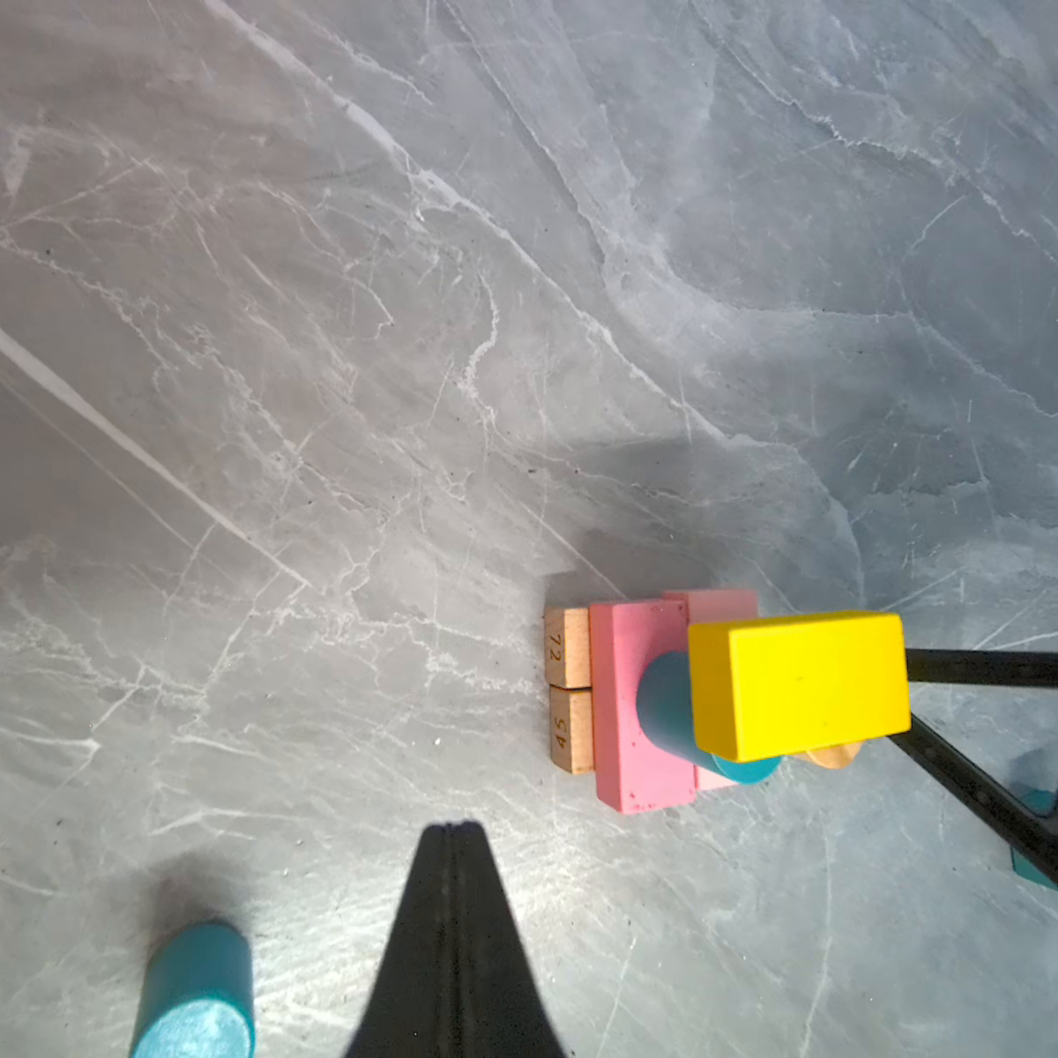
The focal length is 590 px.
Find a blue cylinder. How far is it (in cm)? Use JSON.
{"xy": [196, 997], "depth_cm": 14.2}
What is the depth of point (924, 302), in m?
0.289
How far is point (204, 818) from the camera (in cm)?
17.2
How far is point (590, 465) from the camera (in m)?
0.221
